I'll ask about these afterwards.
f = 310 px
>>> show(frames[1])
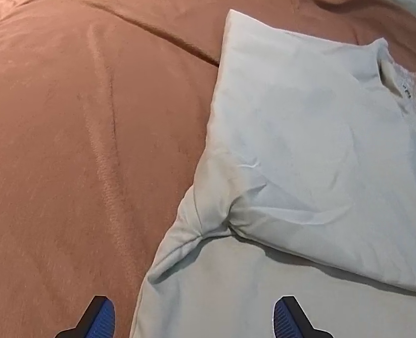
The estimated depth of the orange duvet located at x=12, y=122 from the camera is 20 cm.
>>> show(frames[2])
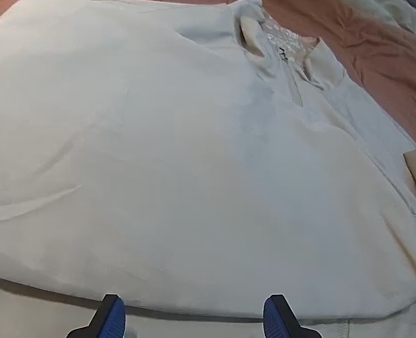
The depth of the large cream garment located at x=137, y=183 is 18 cm.
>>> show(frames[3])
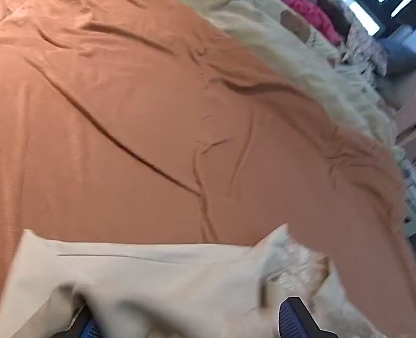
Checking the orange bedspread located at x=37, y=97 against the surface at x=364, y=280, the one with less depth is the orange bedspread located at x=37, y=97.
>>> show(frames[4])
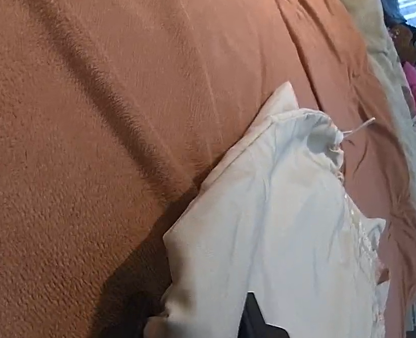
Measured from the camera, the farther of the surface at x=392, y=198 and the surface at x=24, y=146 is the surface at x=392, y=198.
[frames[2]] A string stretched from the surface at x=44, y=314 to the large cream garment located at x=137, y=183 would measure 9 cm.
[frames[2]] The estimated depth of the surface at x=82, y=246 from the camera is 14 cm.
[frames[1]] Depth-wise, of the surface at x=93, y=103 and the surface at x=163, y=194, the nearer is the surface at x=163, y=194.
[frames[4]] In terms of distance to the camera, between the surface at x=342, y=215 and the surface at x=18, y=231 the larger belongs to the surface at x=342, y=215.
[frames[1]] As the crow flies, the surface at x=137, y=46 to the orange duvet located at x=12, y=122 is 15 cm.
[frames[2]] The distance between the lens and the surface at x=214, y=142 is 23 cm.
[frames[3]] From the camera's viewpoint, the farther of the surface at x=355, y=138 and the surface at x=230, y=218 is the surface at x=355, y=138.
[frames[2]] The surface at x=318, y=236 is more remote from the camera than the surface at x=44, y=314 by 9 cm.
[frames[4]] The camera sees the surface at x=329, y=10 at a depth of 71 cm.
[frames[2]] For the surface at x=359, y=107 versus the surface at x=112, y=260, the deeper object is the surface at x=359, y=107.
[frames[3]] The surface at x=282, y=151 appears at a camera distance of 66 cm.
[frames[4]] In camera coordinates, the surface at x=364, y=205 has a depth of 53 cm.
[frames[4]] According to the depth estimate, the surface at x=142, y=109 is 15 cm from the camera.
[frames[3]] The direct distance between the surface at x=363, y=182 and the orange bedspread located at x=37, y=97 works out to 82 cm.
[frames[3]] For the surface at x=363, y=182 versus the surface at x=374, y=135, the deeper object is the surface at x=374, y=135.
